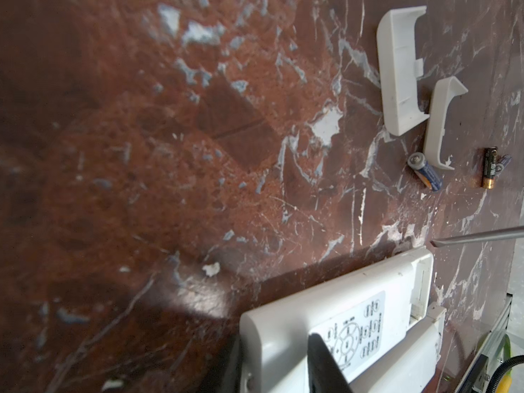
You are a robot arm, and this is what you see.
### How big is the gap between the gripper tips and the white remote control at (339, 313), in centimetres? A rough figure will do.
3

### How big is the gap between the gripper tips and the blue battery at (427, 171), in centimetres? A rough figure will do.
15

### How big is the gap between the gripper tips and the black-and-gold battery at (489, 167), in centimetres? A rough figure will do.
31

